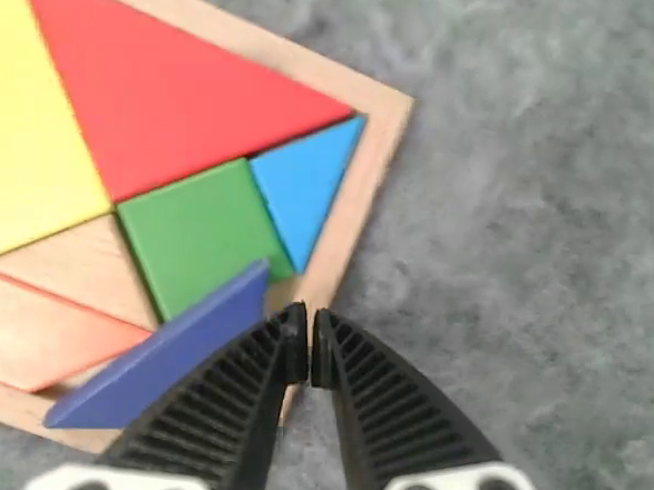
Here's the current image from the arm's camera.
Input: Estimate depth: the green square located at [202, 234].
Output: ~0.136 m
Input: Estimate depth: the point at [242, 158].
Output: ~0.138 m
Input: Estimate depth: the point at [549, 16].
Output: ~0.158 m
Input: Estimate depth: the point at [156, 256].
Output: ~0.135 m
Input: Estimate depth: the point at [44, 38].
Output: ~0.132 m
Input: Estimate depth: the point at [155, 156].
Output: ~0.135 m
